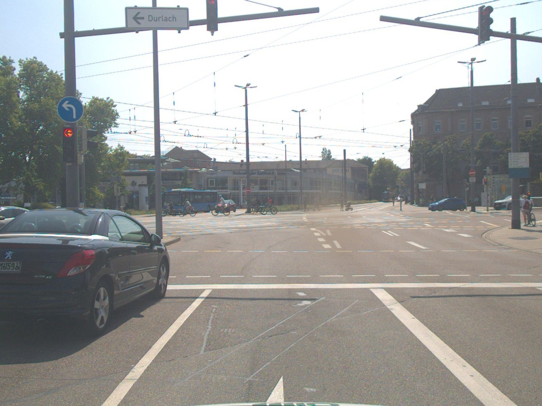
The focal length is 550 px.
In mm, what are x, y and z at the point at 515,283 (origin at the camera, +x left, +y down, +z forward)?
(-4659, 1471, 10482)

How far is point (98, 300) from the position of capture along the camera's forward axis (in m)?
5.93

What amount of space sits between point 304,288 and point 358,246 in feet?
31.5

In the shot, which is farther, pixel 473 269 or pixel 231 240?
pixel 231 240

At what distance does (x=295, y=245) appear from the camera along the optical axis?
64.1 feet

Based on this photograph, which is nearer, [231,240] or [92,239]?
[92,239]

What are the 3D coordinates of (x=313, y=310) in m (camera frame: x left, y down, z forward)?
(-0.61, 1.47, 7.84)

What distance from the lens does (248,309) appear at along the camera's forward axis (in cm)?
783

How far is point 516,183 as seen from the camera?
28462mm

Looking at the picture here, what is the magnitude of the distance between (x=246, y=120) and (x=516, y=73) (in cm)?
3686

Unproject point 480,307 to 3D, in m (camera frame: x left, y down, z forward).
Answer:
(-3.10, 1.48, 8.13)

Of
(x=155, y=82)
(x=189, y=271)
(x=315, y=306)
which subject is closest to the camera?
(x=315, y=306)

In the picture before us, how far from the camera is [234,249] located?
57.8 ft

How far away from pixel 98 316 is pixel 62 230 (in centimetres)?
186

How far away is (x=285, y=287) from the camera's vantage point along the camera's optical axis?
32.5 ft

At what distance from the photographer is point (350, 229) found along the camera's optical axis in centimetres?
2756

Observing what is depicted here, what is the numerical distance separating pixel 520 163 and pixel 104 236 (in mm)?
26441

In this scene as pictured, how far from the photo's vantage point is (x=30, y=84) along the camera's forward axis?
73.7 m

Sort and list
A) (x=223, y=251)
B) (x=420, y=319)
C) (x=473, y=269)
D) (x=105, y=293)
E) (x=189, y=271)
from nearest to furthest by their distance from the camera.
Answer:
(x=105, y=293) → (x=420, y=319) → (x=189, y=271) → (x=473, y=269) → (x=223, y=251)

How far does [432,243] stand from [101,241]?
16.3m

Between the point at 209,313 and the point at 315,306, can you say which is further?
the point at 315,306

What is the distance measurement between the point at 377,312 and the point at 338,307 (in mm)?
621

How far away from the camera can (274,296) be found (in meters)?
8.81
